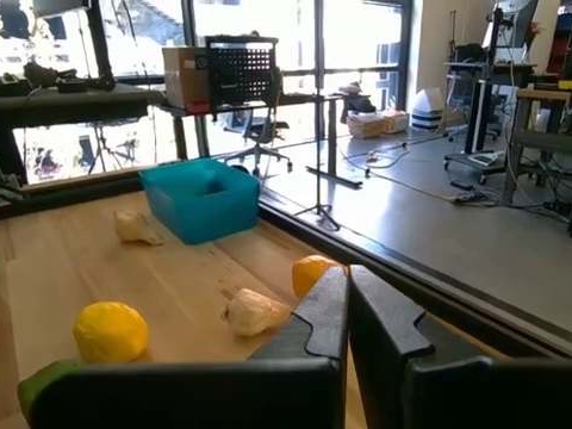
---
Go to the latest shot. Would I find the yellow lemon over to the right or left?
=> Left.
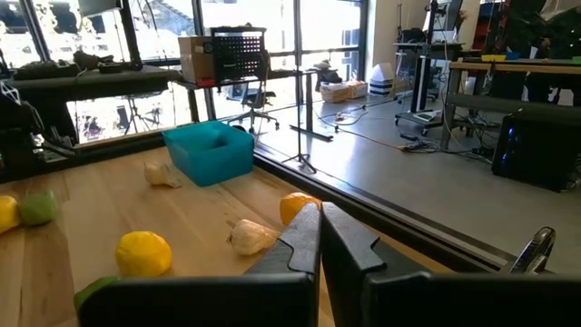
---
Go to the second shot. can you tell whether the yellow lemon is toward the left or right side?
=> Left.
